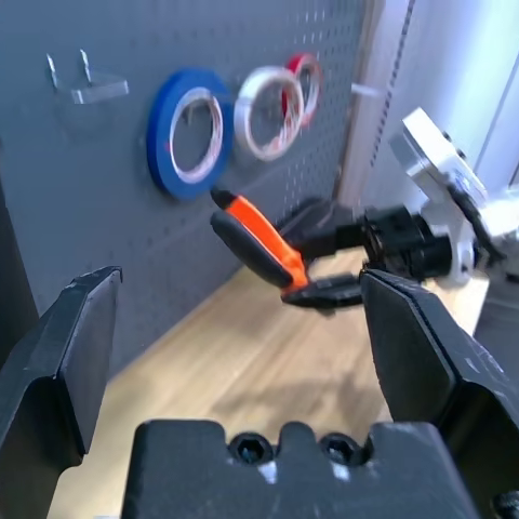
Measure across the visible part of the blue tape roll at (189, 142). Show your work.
Physical size ≈ 11.4 cm
Opposite edges: (189, 69), (189, 198)
Apparent size = 198 - 69 = 129 px
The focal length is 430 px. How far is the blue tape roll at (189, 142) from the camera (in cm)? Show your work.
Distance from the camera = focal length · physical size / apparent size = 430 · 11.4 / 129 = 38.0 cm
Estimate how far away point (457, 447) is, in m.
0.080
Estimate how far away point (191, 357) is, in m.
0.466
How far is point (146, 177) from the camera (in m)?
0.374
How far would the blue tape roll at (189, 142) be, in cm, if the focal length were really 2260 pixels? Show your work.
Distance from the camera = focal length · physical size / apparent size = 2260 · 11.4 / 129 = 199.7 cm
